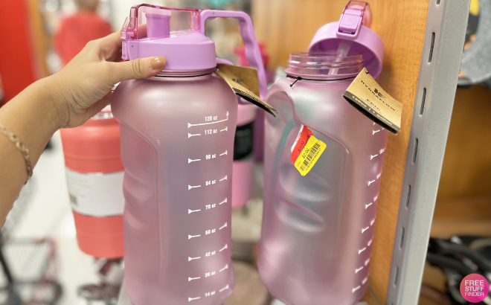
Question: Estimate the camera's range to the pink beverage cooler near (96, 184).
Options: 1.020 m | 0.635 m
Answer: 0.635 m

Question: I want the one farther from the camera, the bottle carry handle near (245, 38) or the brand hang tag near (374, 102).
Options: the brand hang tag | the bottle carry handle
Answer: the bottle carry handle

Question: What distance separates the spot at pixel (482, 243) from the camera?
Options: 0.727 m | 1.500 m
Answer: 0.727 m

